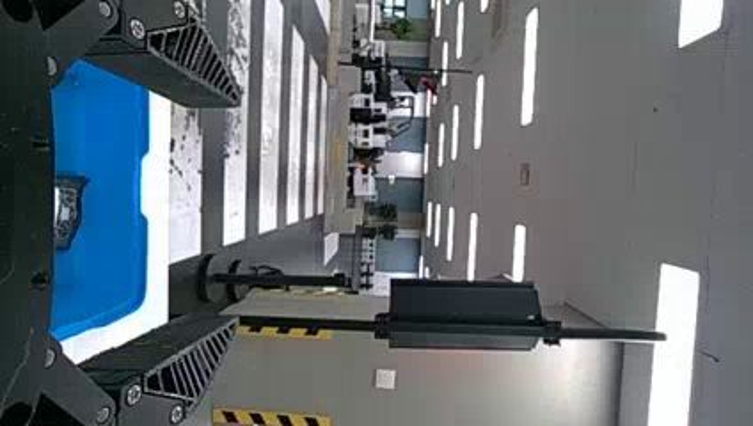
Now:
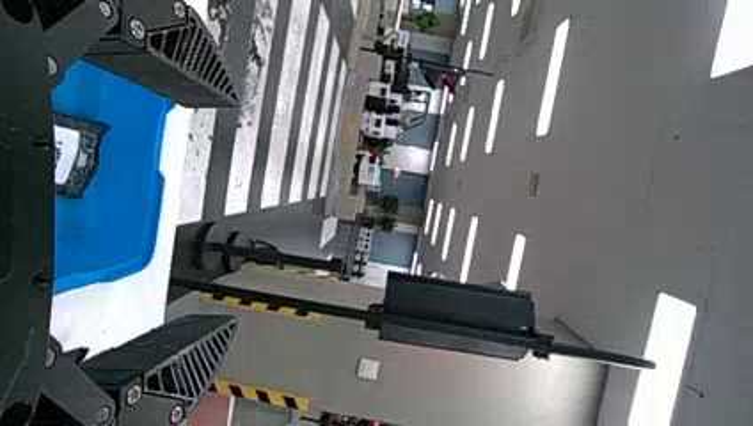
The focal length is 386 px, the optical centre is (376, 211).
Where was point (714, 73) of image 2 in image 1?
[682, 43]
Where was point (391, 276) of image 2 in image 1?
[394, 283]
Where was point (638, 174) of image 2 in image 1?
[624, 150]
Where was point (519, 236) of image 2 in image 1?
[518, 227]
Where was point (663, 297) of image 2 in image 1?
[665, 267]
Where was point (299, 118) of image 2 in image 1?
[286, 140]
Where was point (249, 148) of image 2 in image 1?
[240, 176]
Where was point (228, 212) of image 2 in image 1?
[227, 241]
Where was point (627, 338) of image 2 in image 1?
[636, 312]
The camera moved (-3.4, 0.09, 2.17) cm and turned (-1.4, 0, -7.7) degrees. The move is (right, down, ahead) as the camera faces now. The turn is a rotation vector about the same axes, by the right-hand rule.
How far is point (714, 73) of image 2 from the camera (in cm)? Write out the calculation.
Match in image 1: (682, 43)
Lens distortion: small
Corrected for the turn = (682, 43) rotated by (1.4, 0, 7.7) degrees = (706, 75)
Shift in x = 706 - 714 = -8 px, too small to triangulate
Depth by eye: about 203.4 cm
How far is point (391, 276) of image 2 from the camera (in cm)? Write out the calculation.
Match in image 1: (394, 283)
Lens distortion: small
Corrected for the turn = (394, 283) rotated by (1.4, 0, 7.7) degrees = (385, 275)
Shift in x = 385 - 391 = -6 px, too small to triangulate
Depth by eye: about 185.7 cm
